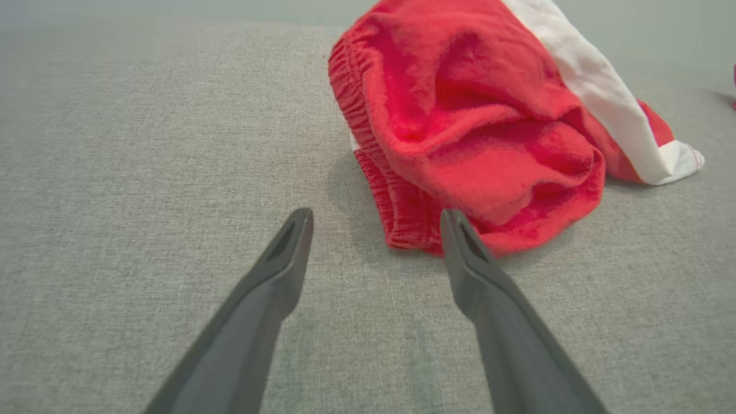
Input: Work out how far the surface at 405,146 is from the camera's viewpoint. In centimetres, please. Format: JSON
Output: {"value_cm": 11.8}
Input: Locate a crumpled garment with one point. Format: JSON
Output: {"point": [473, 105]}
